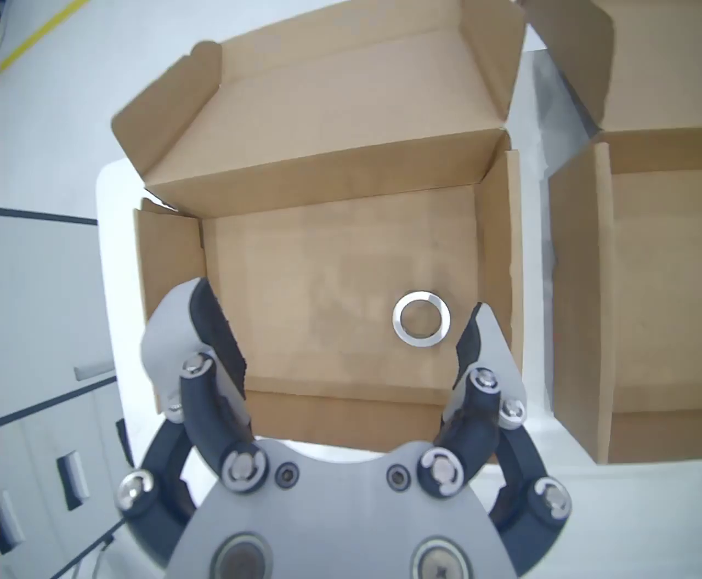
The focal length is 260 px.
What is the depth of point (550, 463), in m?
0.23
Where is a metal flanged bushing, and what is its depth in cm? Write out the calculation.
Position in the image: (418, 296)
Edge pixels: (392, 319), (449, 319)
Size in the image = 449 - 392 = 57 px
True size ≈ 4.9 cm
Depth = focal length × true size / size in the image = 260 × 4.9 / 57 = 22.4 cm
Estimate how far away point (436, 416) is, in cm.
23.6
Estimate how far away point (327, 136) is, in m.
0.20
